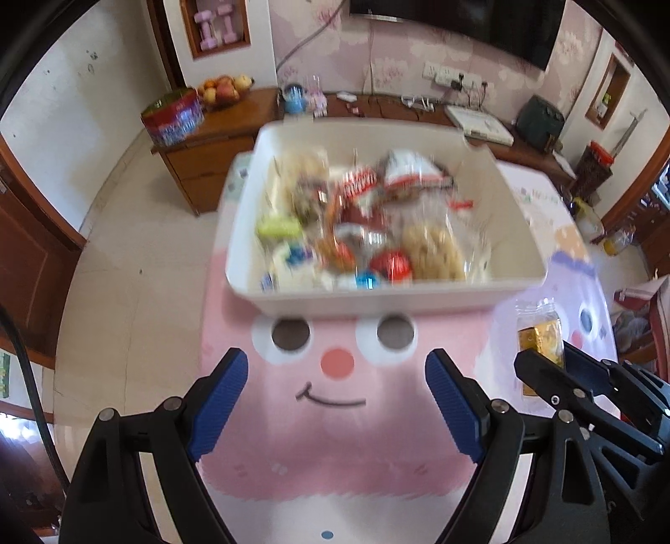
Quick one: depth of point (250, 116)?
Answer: around 76.3 cm
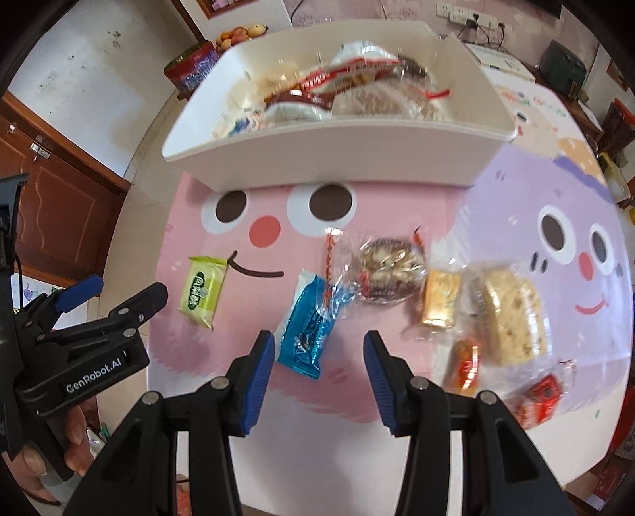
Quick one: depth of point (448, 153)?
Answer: around 14.6 cm
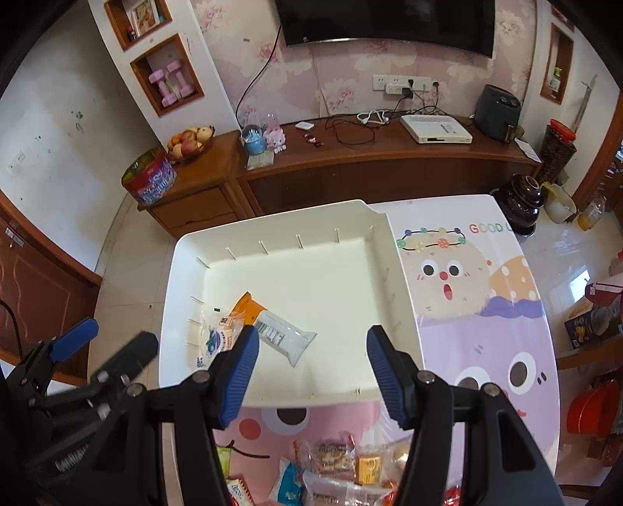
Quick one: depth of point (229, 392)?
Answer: around 7.6 cm
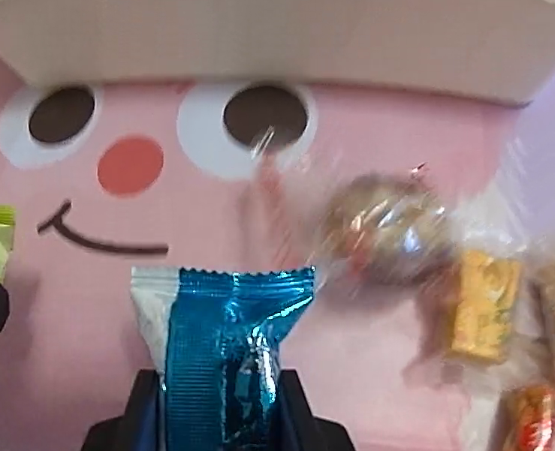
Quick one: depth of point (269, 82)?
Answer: around 22.1 cm
